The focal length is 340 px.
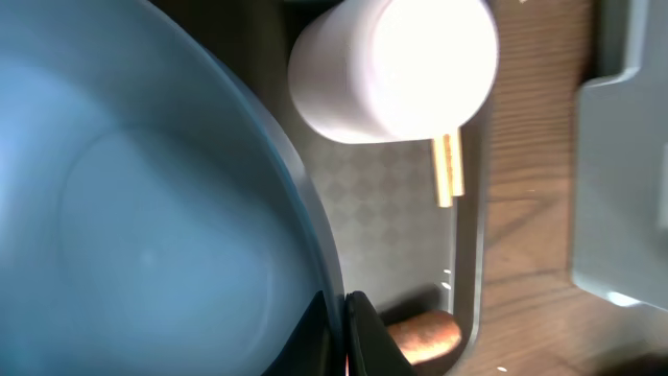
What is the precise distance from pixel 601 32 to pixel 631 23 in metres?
0.024

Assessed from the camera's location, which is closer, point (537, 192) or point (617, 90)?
point (617, 90)

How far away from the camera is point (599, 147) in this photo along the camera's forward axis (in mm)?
232

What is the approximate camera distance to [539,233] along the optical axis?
0.838 feet

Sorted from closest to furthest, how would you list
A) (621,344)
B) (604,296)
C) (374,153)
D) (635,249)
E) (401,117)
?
(401,117)
(374,153)
(635,249)
(604,296)
(621,344)

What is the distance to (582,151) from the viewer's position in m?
0.243

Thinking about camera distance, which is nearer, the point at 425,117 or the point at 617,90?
the point at 425,117

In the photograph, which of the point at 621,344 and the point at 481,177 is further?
the point at 621,344

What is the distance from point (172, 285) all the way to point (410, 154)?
0.488 ft

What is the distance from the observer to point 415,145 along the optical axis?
21.2cm

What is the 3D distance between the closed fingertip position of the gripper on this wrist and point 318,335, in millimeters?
28

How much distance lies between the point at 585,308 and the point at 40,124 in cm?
38.3

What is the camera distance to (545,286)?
26.9 centimetres

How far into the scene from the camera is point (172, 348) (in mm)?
136

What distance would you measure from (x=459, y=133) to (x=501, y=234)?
8.7 cm

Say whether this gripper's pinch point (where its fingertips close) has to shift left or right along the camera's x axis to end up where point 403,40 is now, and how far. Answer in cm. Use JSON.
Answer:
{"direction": "right", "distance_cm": 2.2}

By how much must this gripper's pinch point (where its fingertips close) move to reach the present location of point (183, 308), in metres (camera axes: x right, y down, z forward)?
(-0.060, 0.014, 0.039)

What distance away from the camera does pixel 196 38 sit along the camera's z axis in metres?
0.168

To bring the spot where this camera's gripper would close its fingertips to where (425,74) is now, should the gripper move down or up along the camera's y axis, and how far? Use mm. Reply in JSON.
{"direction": "up", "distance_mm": 72}

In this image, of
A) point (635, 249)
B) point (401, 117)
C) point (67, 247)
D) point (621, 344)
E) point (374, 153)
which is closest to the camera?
point (401, 117)

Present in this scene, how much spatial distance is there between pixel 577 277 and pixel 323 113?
0.831 ft

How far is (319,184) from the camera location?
0.201m

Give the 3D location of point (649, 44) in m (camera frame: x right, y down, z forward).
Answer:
(0.181, -0.083, 0.194)

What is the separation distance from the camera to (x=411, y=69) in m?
0.112

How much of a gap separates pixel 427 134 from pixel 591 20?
0.196 m

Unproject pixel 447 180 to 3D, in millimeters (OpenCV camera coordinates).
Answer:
(72, -6, 220)

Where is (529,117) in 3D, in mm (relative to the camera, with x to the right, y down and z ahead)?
(131, -48, 229)
